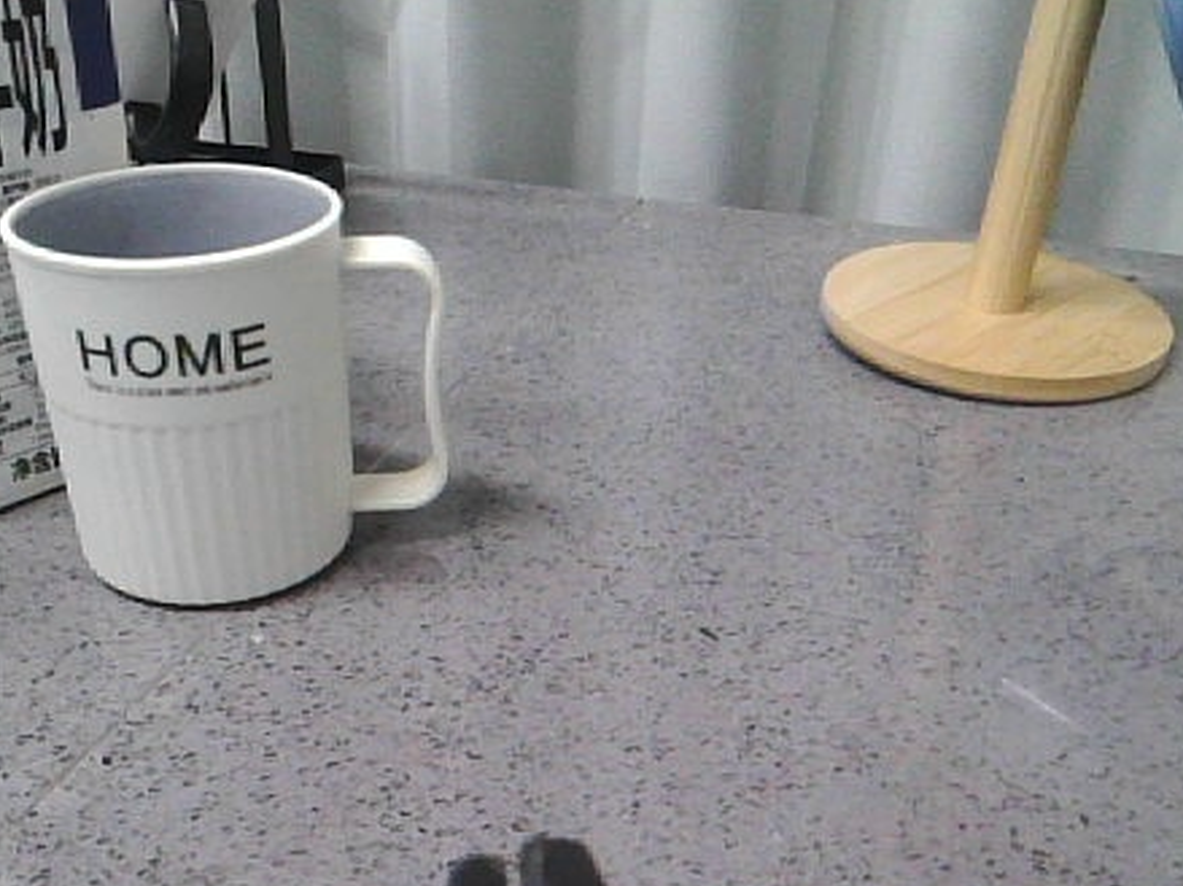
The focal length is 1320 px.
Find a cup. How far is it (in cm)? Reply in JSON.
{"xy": [179, 281], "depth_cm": 29.9}
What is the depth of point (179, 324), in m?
0.305
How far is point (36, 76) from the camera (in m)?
0.347
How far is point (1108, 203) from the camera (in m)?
0.647
